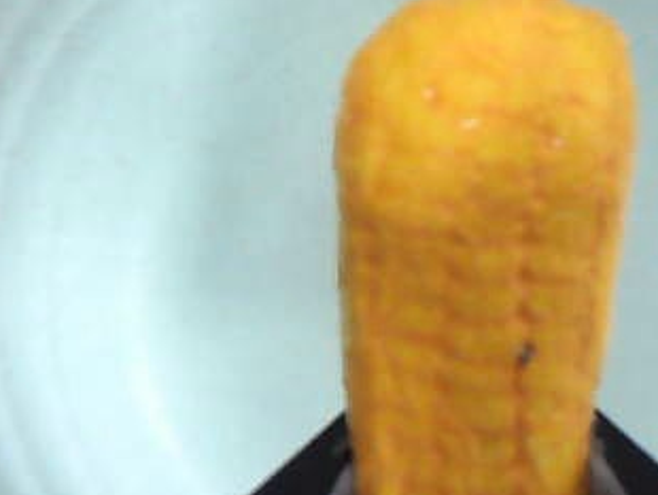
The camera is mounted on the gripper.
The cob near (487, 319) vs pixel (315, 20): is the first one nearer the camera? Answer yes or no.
yes
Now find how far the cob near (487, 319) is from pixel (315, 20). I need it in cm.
7.4 cm
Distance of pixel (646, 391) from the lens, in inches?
6.6 in
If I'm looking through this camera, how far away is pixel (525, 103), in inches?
3.9 in
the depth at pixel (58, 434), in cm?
17.2 cm
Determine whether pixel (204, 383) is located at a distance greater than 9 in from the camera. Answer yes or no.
no
